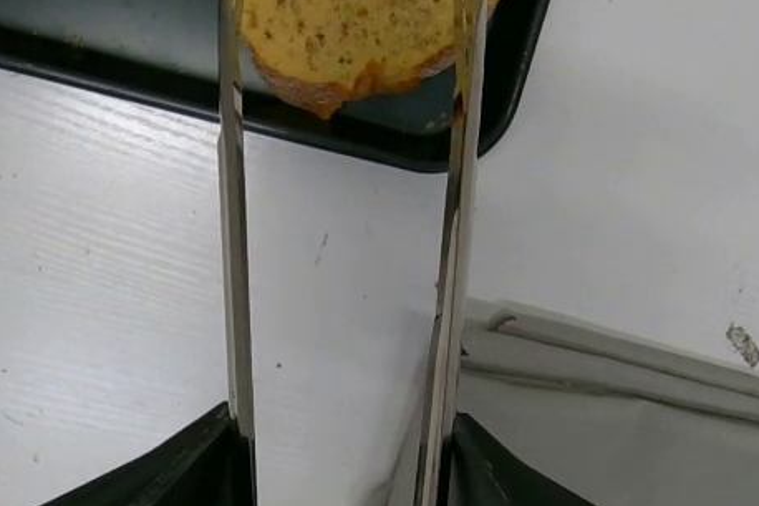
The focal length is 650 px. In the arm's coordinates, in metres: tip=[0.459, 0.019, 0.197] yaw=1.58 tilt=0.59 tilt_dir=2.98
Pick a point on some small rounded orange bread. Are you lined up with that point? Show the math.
Small rounded orange bread: pixel (347, 20)
Going straight down, the gripper lands at: (315, 273)
Error right in the image ~ 0.012 m
Error up in the image ~ 0.107 m
Image right, in the arm's axes = (cos(yaw), sin(yaw)) = (cos(1.58), sin(1.58)) = (-0.009, 1.000)
Image up, in the arm's axes = (-sin(yaw), cos(yaw)) = (-1.000, -0.009)
Move = error right * image right + error up * image up = 0.012 * (-0.009, 1.000) + 0.107 * (-1.000, -0.009) = (-0.107, 0.011) m
New position = tip + move = (0.459, 0.019) + (-0.107, 0.011) = (0.352, 0.030) m
Length of the move = sqrt((-0.107)**2 + 0.011**2) = 0.108 m
Lined up (within 0.02 m)? 0.108 >= 0.02, so no
